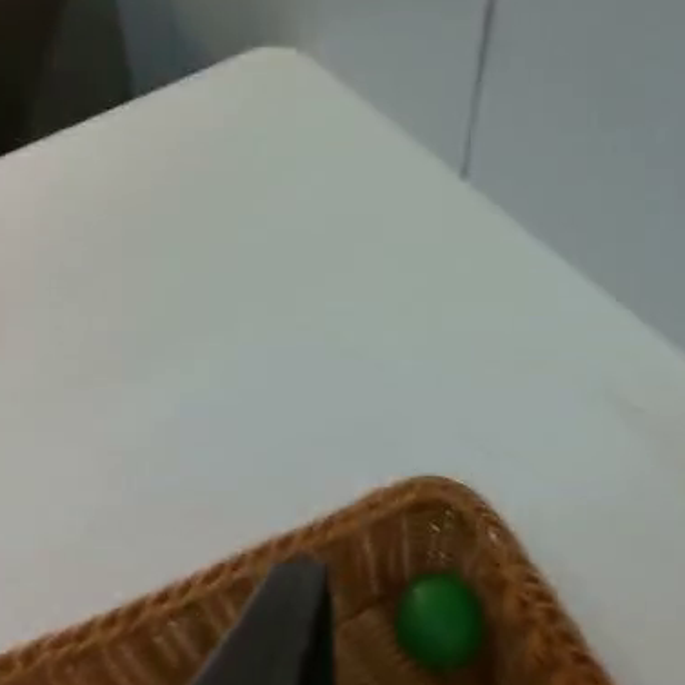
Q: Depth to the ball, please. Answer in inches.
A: It's roughly 20.8 inches from the lens.
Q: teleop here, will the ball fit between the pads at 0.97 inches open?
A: no
